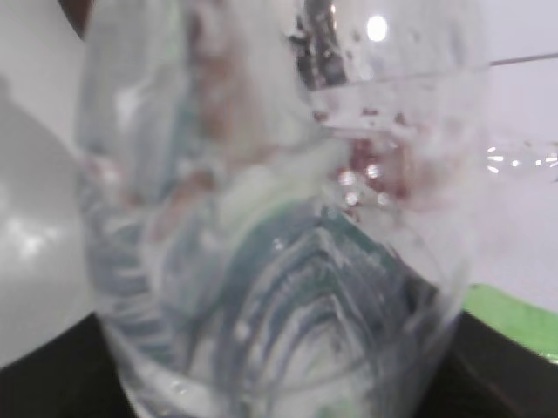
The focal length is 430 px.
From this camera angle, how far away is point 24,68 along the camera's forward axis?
0.532 feet

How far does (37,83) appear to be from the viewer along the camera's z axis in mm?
167

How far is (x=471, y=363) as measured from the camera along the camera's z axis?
0.068 meters

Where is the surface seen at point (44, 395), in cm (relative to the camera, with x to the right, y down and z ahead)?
(-3.4, 2.9, 6.2)

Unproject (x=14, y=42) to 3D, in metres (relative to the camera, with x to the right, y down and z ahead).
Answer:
(-0.098, -0.056, 0.159)

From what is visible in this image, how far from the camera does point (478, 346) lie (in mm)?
73

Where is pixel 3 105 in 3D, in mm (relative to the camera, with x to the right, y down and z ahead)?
(-99, -31, 155)

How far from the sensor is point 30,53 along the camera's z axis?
16.5 cm

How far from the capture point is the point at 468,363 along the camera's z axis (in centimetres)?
6.8

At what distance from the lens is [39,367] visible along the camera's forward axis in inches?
2.67

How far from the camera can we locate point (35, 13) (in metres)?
0.168

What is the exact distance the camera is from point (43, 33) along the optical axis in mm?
170
